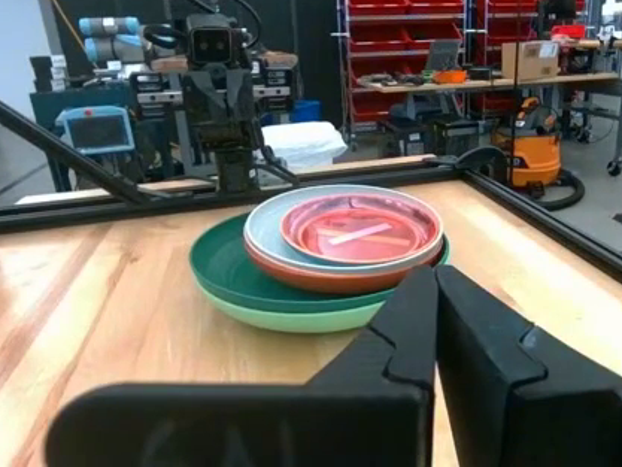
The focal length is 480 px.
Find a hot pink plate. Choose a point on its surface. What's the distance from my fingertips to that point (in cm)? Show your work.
Where the fingertips would meet: pixel (430, 285), depth ≈ 10.9 cm
Hot pink plate: pixel (346, 229), depth ≈ 49.3 cm
Ahead = object depth - fingertip depth = 49.3 - 10.9 = 38.4 cm
Right of the fingertips ≈ -4.8 cm
Down from the fingertips ≈ 0.8 cm
Total distance = √(ahead² + right² + down²) = √(38.4² + (-4.8)² + 0.8²) = 38.7 cm
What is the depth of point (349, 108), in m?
4.10
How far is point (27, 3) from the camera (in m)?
4.00
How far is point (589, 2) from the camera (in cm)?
493.9
